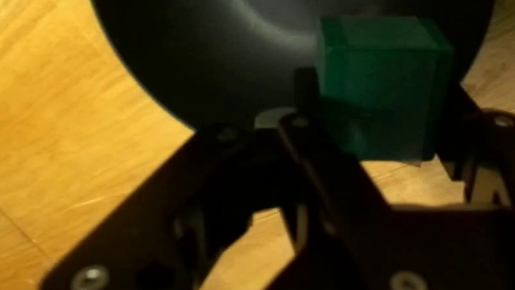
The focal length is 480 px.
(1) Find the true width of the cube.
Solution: 4 cm
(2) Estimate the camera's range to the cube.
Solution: 14 cm
